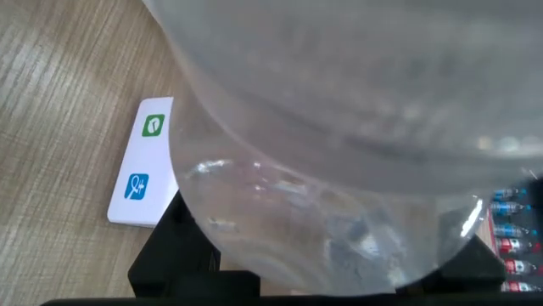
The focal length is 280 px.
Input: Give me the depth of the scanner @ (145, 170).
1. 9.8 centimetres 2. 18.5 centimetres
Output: 2
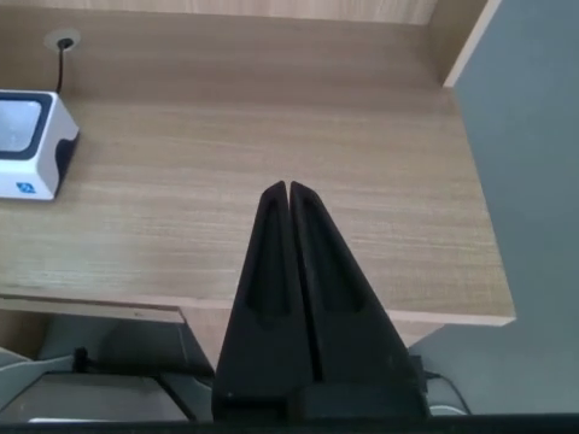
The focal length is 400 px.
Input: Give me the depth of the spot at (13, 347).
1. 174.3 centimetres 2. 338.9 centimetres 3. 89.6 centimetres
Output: 3
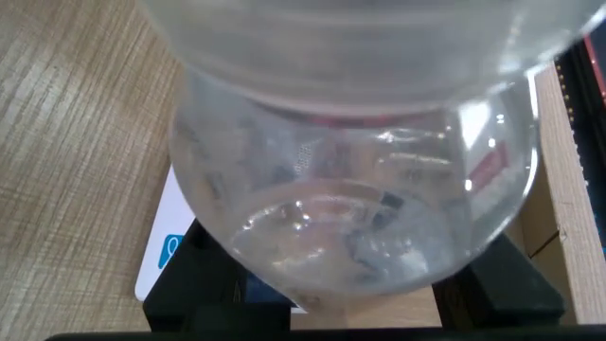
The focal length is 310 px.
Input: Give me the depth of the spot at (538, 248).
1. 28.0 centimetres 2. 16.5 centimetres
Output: 1
